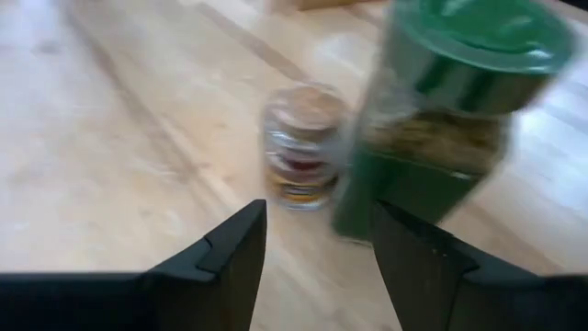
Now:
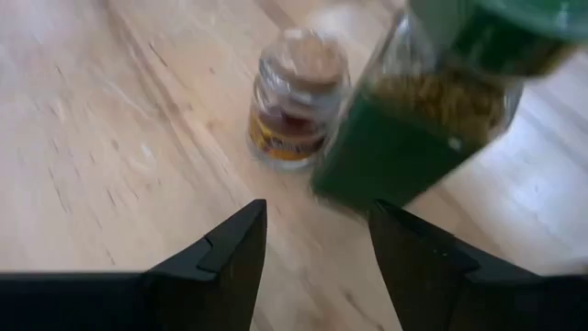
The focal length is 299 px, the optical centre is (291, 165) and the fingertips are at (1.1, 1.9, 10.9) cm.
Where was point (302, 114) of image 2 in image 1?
[308, 159]
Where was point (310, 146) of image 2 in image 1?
[322, 188]
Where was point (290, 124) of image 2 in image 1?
[298, 170]
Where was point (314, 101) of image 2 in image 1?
[317, 146]
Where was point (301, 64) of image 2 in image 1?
[298, 115]
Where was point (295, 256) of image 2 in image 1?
[327, 297]
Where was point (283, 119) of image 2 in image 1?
[291, 167]
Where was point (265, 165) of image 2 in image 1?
[285, 210]
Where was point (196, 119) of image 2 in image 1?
[215, 176]
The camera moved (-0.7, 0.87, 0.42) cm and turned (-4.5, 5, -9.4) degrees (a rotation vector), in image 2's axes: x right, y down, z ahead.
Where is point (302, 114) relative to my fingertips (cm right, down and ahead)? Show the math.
Same point in image 1: (308, 159)
Lens distortion: small
Without the rotation = (308, 159) rotated by (4.5, -5, 9.4) degrees = (285, 136)
Parallax in y = 136 − 114 = 22 px
Pixels from centre = 136 − 165 = -29 px
Depth = (focal length × move down − pixels from centre × move ahead) ÷ parallax = (299 × 0.87 − (-29) × 0.42) ÷ 22 = (260.13 − (-12.18)) ÷ 22 = 272.31 ÷ 22 = 12.4 cm
Right of the camera = (x − centre x) × depth ÷ focal length = (302 − 291) × 12.4 ÷ 299 = 0.5 cm
Down from the camera = (y − centre y) × depth ÷ focal length = (114 − 165) × 12.4 ÷ 299 = -2.1 cm
From the fingertips = (right, down, depth) − fingertips = (0.5, -2.1, 12.4) − (1.1, 1.9, 10.9) = (-0.6, -4.0, 1.5) cm
If I closed now, would that point be between the fingertips? no
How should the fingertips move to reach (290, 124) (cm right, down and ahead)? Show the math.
Same point in image 1: (298, 170)
Lens distortion: small
Without the rotation = (298, 170) rotated by (4.5, -5, 9.4) degrees = (273, 146)
Parallax in y = 146 − 124 = 22 px
Pixels from centre = 146 − 165 = -19 px
Depth = (focal length × move down − pixels from centre × move ahead) ÷ parallax = (299 × 0.87 − (-19) × 0.42) ÷ 22 = (260.13 − (-7.98)) ÷ 22 = 268.11 ÷ 22 = 12.2 cm
Right of the camera = (x − centre x) × depth ÷ focal length = (290 − 291) × 12.2 ÷ 299 = 0.0 cm
Down from the camera = (y − centre y) × depth ÷ focal length = (124 − 165) × 12.2 ÷ 299 = -1.7 cm
From the fingertips = (right, down, depth) − fingertips = (0.0, -1.7, 12.2) − (1.1, 1.9, 10.9) = (-1.1, -3.6, 1.3) cm
If I closed now, would that point be between the fingertips? no
